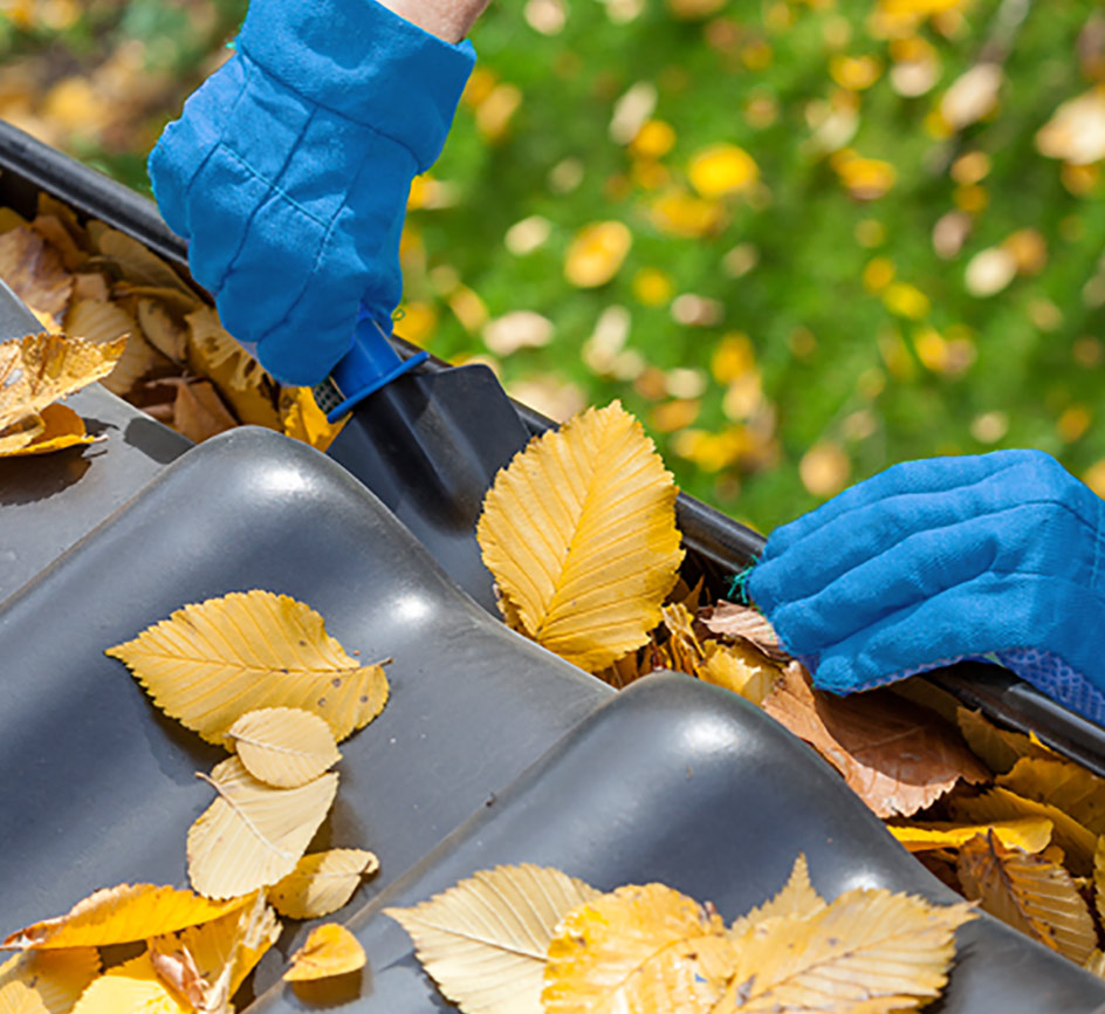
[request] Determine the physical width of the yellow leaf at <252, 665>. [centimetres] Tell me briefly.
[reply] I'd say 6.1 cm.
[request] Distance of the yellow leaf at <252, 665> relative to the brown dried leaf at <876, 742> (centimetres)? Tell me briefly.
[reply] About 27.0 cm.
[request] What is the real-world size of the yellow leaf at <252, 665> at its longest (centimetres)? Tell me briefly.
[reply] Around 11.1 cm long.
